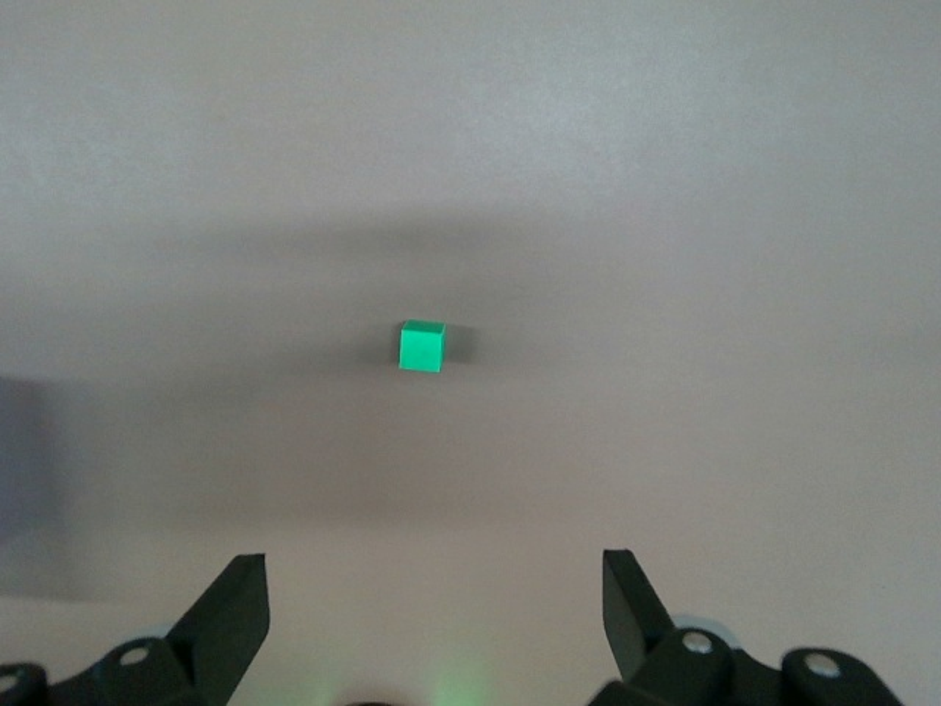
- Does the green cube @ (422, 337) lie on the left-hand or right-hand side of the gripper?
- left
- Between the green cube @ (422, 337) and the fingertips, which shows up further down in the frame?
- the fingertips
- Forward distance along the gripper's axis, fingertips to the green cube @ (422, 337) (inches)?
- 12.8 in
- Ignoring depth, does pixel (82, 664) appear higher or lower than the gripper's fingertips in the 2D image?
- lower
